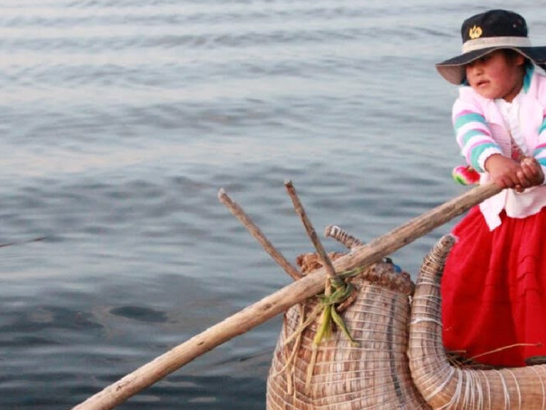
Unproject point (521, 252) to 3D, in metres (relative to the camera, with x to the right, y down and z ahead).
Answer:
(0.85, 0.16, 3.77)

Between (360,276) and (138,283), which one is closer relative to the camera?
(360,276)

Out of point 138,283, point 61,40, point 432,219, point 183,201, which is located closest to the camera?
point 432,219

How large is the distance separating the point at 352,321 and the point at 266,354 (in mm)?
2814

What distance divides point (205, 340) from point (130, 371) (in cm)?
293

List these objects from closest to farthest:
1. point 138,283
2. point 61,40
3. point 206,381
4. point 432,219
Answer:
point 432,219
point 206,381
point 138,283
point 61,40

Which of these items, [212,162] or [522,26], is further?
[212,162]

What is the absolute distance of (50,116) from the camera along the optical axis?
39.0 feet

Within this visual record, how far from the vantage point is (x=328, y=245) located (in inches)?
301

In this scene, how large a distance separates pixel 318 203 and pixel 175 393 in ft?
10.2

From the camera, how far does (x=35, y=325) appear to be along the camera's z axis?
669 cm

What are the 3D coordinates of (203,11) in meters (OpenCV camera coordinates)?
(-1.13, -3.16, 18.03)

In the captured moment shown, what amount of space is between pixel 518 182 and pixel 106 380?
124 inches

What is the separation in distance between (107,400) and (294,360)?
1.96ft

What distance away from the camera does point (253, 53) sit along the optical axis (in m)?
14.9

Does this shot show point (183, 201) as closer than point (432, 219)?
No

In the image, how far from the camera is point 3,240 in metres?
8.30

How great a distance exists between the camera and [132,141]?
10876 mm

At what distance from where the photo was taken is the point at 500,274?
3868mm

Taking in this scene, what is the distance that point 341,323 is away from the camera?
333cm

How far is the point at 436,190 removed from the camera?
28.7 ft

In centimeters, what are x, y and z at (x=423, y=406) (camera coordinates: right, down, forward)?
(46, 62, 340)

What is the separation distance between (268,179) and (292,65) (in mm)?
5024
